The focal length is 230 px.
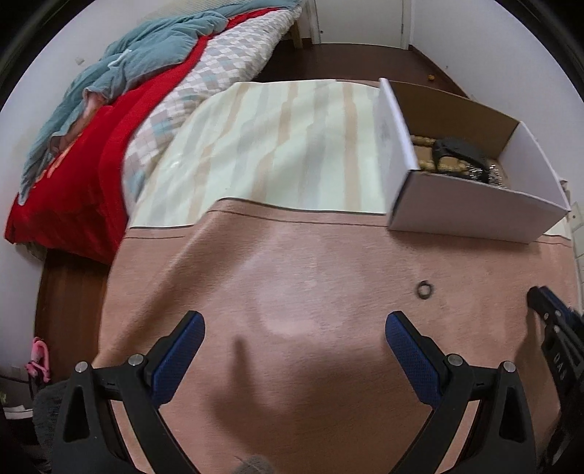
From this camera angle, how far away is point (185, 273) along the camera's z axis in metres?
0.15

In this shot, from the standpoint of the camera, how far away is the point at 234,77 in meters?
0.35

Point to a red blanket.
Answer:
(91, 146)

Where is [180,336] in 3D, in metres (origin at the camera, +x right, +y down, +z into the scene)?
(-0.050, 0.040, 0.084)

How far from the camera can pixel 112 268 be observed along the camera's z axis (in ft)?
0.60

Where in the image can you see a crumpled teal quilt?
(146, 47)

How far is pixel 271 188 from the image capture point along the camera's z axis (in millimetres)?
178

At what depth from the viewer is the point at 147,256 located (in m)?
0.18

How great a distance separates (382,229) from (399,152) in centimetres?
6.4

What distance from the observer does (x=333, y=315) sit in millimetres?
144

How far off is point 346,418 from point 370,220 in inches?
5.81

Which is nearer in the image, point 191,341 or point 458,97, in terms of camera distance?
point 191,341

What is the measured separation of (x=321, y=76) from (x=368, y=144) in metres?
1.31

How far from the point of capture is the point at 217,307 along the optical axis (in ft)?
0.50

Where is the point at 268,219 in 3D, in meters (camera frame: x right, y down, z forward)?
(-0.020, -0.022, 0.175)

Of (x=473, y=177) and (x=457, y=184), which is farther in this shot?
(x=473, y=177)

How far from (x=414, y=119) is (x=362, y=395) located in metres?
0.24

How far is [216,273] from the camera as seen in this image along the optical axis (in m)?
0.16

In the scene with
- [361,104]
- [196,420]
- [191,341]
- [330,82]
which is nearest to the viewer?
[191,341]
